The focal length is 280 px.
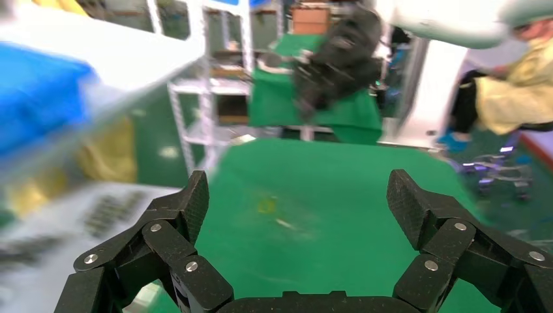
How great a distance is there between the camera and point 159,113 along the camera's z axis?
3.026 metres

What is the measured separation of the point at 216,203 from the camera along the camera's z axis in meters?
0.664

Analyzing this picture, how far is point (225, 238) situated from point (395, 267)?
32.1 centimetres

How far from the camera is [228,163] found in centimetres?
80.2

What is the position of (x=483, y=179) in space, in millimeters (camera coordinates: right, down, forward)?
(1401, 134, 1909)

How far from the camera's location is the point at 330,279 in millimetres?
480

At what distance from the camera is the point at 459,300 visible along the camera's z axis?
0.432 meters

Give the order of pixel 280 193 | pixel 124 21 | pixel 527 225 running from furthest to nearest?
pixel 124 21 → pixel 527 225 → pixel 280 193

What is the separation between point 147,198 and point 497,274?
92.1 centimetres

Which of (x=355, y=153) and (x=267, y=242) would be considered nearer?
(x=267, y=242)

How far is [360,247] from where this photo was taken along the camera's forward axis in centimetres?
53.0

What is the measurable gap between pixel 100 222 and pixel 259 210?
50.6 cm

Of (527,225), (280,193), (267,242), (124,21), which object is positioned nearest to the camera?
(267,242)

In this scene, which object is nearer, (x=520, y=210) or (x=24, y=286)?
(x=24, y=286)

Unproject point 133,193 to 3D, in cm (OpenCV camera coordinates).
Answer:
(-45.6, 10.6, 89.6)

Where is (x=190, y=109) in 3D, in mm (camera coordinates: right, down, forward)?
(-918, -540, 3010)

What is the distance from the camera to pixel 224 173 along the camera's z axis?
76.4 centimetres

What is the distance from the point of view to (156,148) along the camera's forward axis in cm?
241.7

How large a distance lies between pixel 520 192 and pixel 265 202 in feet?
6.314

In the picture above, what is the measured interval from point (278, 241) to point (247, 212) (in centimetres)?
10.9

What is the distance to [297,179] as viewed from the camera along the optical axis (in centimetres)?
71.9

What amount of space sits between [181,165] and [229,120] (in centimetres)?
53.6

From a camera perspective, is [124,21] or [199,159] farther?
[124,21]
